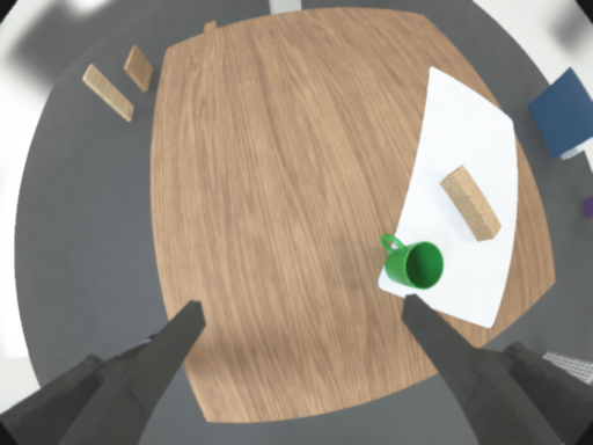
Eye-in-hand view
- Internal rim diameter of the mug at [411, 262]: 70 mm
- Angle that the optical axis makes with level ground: 79 degrees
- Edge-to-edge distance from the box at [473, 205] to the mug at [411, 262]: 151 mm
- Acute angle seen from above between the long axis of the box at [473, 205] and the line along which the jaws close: 55 degrees
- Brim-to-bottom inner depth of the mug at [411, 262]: 90 mm
